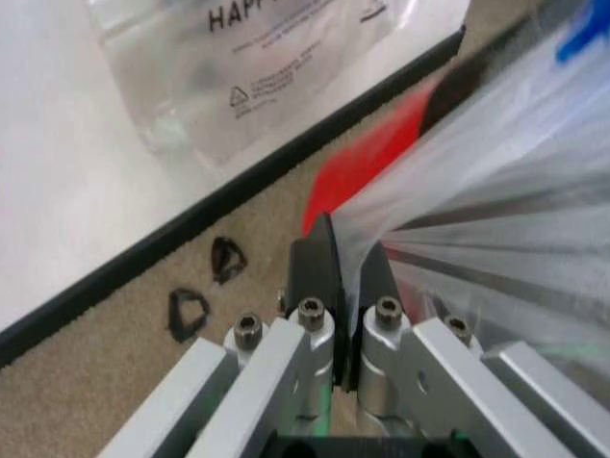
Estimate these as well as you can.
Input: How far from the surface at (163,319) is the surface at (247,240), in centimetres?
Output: 15.2 cm
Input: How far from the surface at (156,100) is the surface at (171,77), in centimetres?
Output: 2.3 cm
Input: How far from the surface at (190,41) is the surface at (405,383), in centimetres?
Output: 27.0 cm
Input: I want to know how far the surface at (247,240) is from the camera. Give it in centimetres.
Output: 50.4 cm
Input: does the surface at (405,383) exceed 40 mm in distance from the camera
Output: yes
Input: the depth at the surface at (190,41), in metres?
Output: 0.269 m
